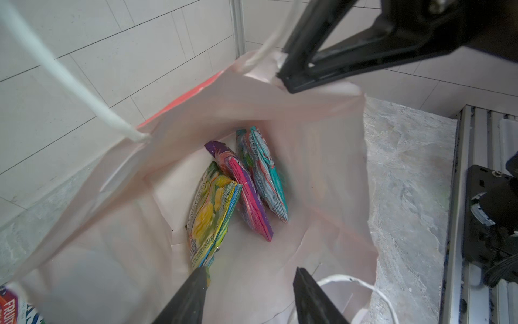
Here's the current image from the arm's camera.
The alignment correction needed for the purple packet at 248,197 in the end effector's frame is 0.6 centimeters to the left and 6.5 centimeters down.
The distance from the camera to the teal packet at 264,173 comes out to 28.0 centimeters.
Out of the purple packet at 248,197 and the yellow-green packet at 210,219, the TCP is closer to the yellow-green packet.
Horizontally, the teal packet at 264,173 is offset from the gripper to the right.
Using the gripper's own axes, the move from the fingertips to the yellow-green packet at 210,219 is 4.9 centimeters to the left, 5.8 centimeters down and 10.5 centimeters forward.
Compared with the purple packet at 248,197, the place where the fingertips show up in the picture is lower.
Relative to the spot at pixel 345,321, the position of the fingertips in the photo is higher.
